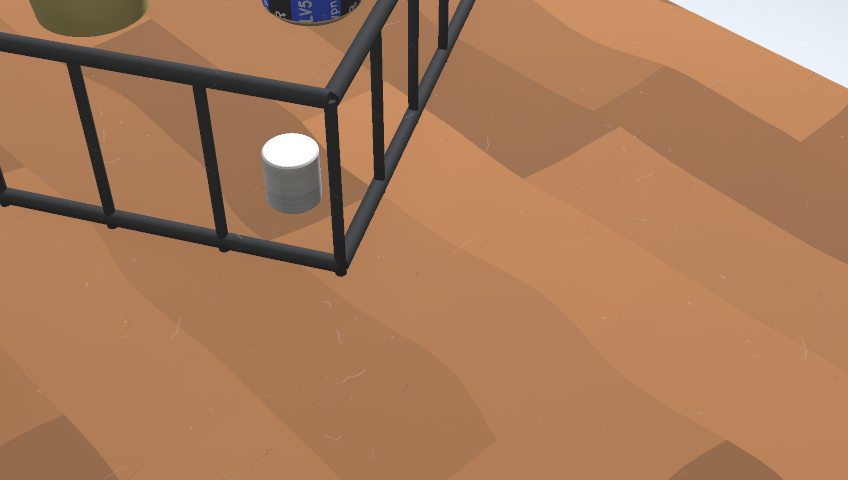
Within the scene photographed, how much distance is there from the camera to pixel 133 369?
0.414 meters

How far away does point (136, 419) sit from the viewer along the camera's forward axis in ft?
1.303

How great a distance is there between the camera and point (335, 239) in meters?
0.436

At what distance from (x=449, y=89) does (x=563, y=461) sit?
0.218 metres

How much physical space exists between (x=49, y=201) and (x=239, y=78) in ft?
0.404

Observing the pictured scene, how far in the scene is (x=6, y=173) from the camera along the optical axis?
495 mm

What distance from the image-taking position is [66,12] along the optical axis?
22.10 inches

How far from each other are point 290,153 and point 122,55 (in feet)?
0.279

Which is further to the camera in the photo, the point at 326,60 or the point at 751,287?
the point at 326,60

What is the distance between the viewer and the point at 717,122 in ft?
1.720

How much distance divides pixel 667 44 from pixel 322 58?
174 mm

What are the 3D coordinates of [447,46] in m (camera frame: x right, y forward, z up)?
(0.011, 0.553, 0.095)

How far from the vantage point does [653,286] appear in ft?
1.464

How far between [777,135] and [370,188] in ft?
0.624

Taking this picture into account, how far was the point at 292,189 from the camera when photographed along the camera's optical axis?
18.34 inches

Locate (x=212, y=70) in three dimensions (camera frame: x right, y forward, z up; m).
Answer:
(-0.075, 0.399, 0.060)

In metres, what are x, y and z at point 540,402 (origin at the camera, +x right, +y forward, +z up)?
(0.042, 0.404, -0.058)

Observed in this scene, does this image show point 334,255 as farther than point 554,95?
No

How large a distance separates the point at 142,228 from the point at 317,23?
0.550 feet

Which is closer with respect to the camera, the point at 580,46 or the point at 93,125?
the point at 93,125

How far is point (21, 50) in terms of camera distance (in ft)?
1.356
